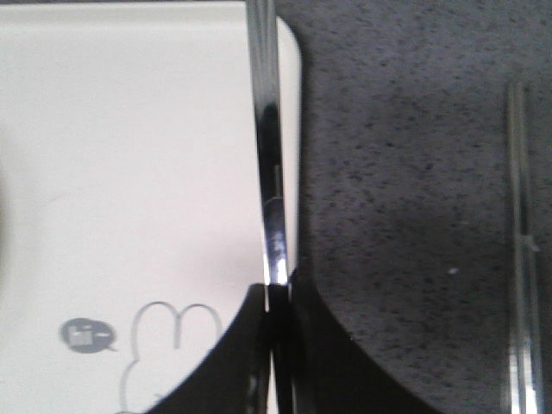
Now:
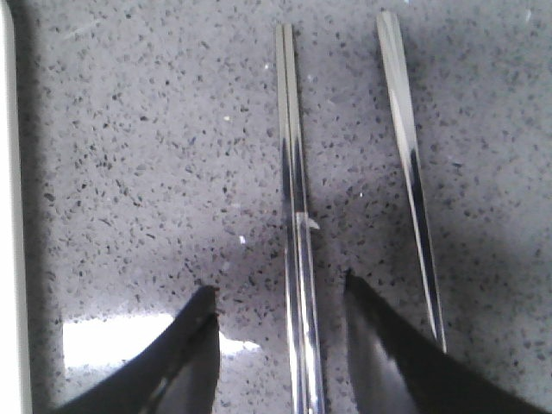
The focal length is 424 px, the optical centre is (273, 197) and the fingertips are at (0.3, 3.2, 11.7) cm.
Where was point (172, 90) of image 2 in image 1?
[414, 125]
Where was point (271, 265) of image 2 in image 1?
[493, 275]
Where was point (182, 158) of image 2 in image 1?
[420, 179]
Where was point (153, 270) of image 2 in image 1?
[390, 265]
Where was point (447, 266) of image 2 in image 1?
out of view
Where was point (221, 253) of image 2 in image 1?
[449, 260]
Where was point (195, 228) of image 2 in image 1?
[427, 237]
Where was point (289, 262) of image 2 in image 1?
[511, 275]
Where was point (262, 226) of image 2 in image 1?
[487, 242]
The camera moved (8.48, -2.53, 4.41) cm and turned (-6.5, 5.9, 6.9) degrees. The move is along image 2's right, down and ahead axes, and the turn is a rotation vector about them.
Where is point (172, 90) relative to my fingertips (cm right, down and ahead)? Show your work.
Same point in image 1: (414, 125)
Lens distortion: small
Corrected for the turn = (414, 125) rotated by (6.5, -5.9, -6.9) degrees = (358, 63)
Shift in x = 358 - 172 = 186 px
Pixels from centre = 358 - 273 = 85 px
Depth = (focal length * move right - pixels from centre * move ahead) / shift = (424 * 8.48 - 85 * 4.41) / 186 = (3595.52 - 374.85) / 186 = 3220.67 / 186 = 17.3 cm
Right of the camera = (x - centre x) * depth / focal length = (172 - 273) * 17.3 / 424 = -4.1 cm
Down from the camera = (y - centre y) * depth / focal length = (90 - 197) * 17.3 / 424 = -4.4 cm
Offset = (right, down, depth) - fingertips = (-4.1, -4.4, 17.3) - (0.3, 3.2, 11.7) = (-4.4, -7.6, 5.6) cm
Between the fingers? no
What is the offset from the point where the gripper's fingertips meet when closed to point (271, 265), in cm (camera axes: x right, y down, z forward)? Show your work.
Same point in image 1: (493, 275)
Lens distortion: small
Corrected for the turn = (493, 275) rotated by (6.5, -5.9, -6.9) degrees = (443, 201)
Shift in x = 443 - 271 = 172 px
Pixels from centre = 443 - 273 = 170 px
Depth = (focal length * move right - pixels from centre * move ahead) / shift = (424 * 8.48 - 170 * 4.41) / 172 = (3595.52 - 749.7) / 172 = 2845.82 / 172 = 16.5 cm
Right of the camera = (x - centre x) * depth / focal length = (271 - 273) * 16.5 / 424 = -0.1 cm
Down from the camera = (y - centre y) * depth / focal length = (265 - 197) * 16.5 / 424 = 2.6 cm
Offset = (right, down, depth) - fingertips = (-0.1, 2.6, 16.5) - (0.3, 3.2, 11.7) = (-0.4, -0.6, 4.8) cm
Between the fingers? no
